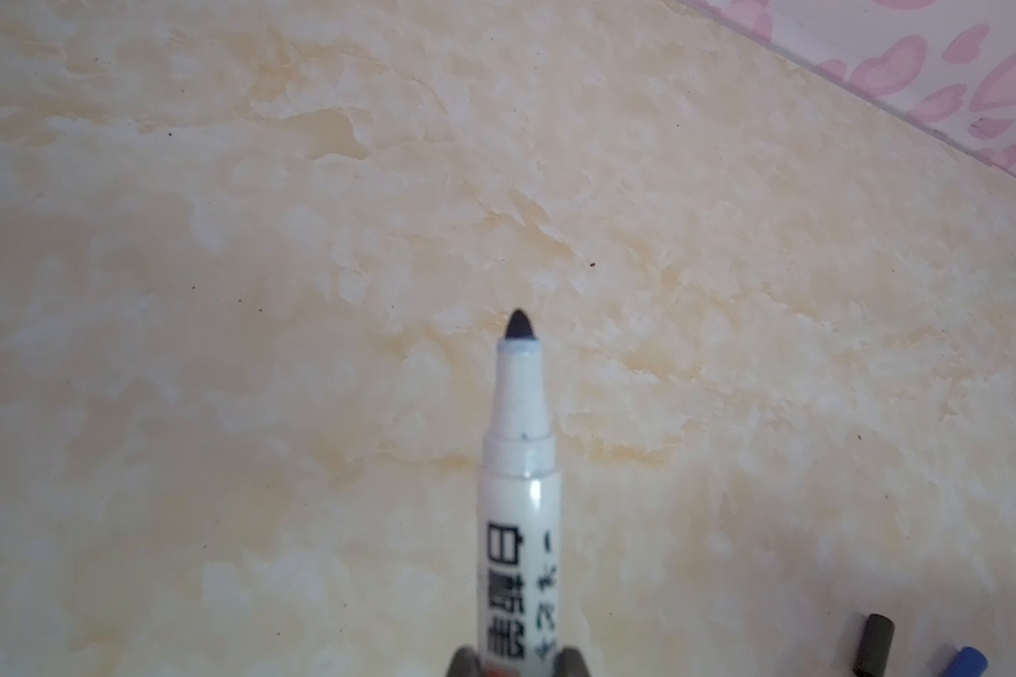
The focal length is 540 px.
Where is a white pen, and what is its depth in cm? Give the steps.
Pixel: (520, 478)
Endpoints: (477, 581), (556, 582)
Apparent span = sqrt((556 - 477)^2 + (582 - 581)^2) = 79 px
Actual span ≈ 1.2 cm
Distance = focal length * actual span / apparent span = 540 * 1.2 / 79 = 8.2 cm
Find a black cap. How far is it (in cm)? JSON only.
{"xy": [872, 651], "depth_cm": 30.4}
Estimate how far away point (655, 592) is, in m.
0.274
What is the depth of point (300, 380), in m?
0.239
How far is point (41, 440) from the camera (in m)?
0.199
